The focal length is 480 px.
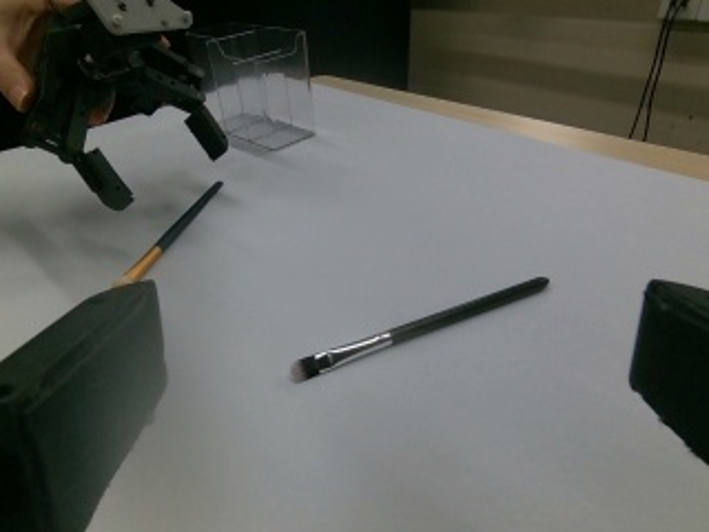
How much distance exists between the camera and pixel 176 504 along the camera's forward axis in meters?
0.19

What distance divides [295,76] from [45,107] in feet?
0.76

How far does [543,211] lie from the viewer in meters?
0.35

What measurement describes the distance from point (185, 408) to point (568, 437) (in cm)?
17.2

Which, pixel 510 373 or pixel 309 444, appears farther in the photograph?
pixel 510 373

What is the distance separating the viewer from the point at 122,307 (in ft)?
0.25

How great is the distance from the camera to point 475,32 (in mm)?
1533

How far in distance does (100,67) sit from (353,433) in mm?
285

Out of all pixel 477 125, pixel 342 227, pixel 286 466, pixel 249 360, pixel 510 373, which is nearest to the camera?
pixel 286 466

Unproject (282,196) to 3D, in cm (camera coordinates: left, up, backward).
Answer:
(6.0, 5.8, -39.9)

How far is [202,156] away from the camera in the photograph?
481 mm

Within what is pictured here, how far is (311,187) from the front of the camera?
1.337 ft

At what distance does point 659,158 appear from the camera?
17.52 inches

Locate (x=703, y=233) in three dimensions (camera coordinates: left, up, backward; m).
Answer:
(-0.226, 0.021, -0.312)

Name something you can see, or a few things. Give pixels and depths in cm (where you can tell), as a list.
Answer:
- gold brush [171,236]: 35.2 cm
- clear holder [253,83]
- black brush [426,324]: 25.6 cm

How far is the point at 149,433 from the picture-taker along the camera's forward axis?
0.718 ft

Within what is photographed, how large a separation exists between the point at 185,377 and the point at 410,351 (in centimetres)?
11.6

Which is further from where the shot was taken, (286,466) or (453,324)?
(453,324)
